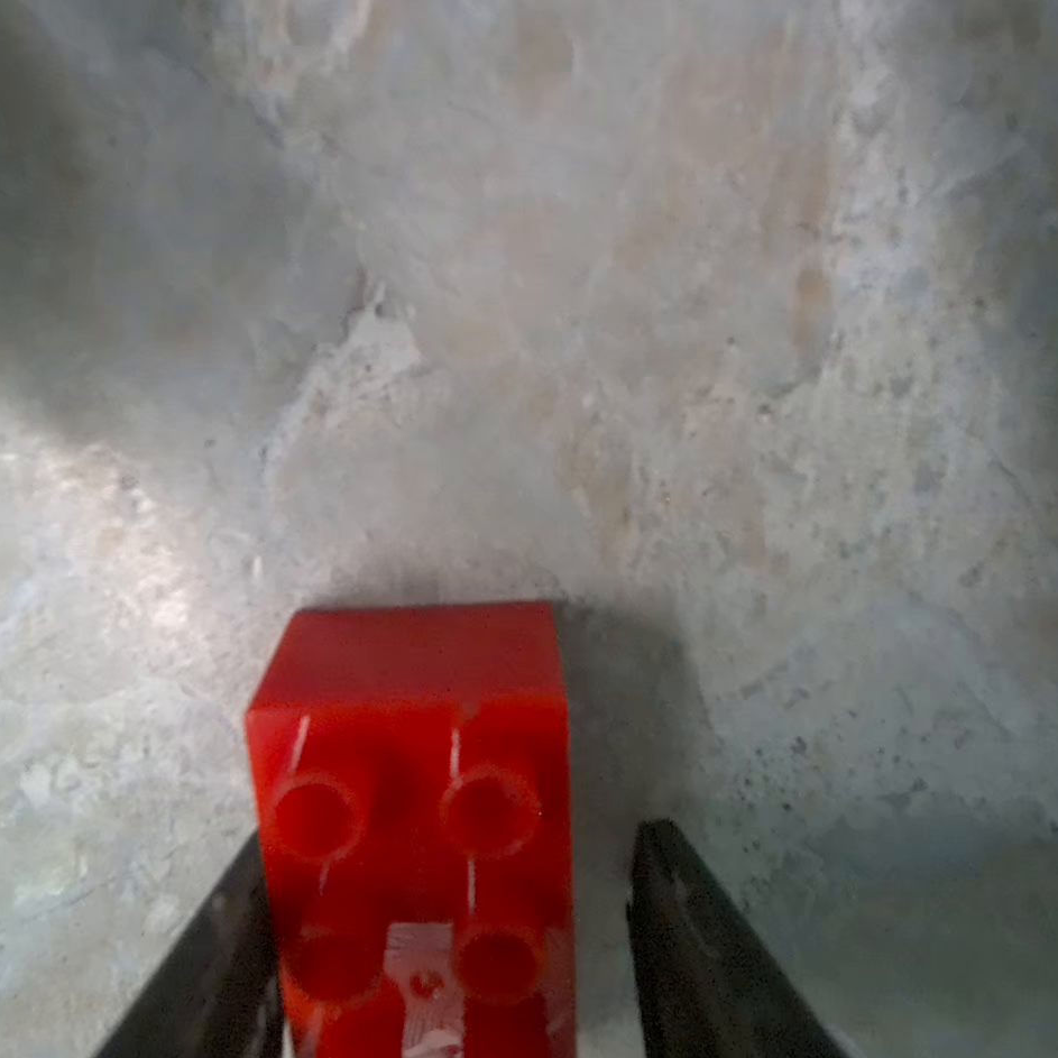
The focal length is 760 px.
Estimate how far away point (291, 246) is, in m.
0.084
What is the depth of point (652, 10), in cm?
7.8
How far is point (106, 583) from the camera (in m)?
0.092
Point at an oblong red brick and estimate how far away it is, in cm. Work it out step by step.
Location: (413, 701)
Edges: (264, 865), (571, 856)
Size in pixels = sqrt((571 - 264)**2 + (865 - 856)**2) = 307 px
Real size ~ 3.1 cm
Distance = focal length * real size / size in pixels = 760 * 3.1 / 307 = 7.7 cm
